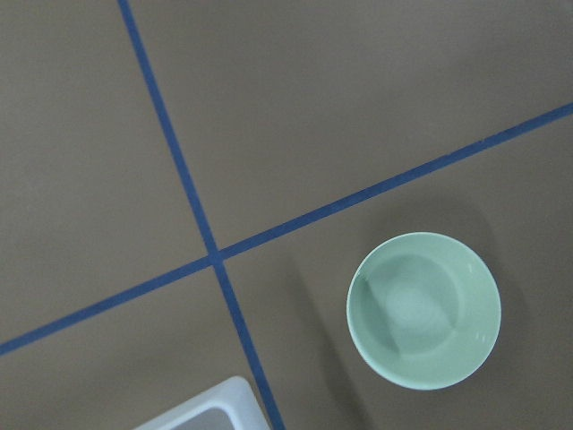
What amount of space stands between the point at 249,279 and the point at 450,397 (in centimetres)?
20.2

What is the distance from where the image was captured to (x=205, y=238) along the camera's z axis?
1.252 feet

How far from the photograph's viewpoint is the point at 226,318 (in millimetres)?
372

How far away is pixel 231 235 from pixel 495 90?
278 mm

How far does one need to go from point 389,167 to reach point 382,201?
32mm

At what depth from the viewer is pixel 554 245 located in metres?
0.369

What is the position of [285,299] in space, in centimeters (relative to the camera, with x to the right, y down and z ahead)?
(-0.2, 7.4, 37.2)

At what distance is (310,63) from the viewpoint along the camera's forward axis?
0.396m

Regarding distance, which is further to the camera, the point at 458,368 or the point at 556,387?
the point at 556,387

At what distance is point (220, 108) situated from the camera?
39.5 centimetres

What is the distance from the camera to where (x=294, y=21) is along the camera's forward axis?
401 millimetres

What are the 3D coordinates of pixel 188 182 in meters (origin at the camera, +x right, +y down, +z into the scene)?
(-0.092, -0.033, 0.388)

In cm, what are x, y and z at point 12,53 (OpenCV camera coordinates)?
(-27.2, -16.3, 41.0)

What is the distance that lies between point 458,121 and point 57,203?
1.252 feet

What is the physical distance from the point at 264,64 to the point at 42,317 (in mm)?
312

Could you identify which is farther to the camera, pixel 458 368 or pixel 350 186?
pixel 350 186

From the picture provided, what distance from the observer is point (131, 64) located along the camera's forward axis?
40.3 cm

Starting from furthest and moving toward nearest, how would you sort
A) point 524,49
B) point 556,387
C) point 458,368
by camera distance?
1. point 524,49
2. point 556,387
3. point 458,368

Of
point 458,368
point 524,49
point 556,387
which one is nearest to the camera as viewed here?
point 458,368

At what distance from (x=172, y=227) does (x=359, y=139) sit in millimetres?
191

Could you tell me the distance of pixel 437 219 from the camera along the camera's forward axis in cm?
37.5

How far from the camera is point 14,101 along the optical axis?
40.4 cm
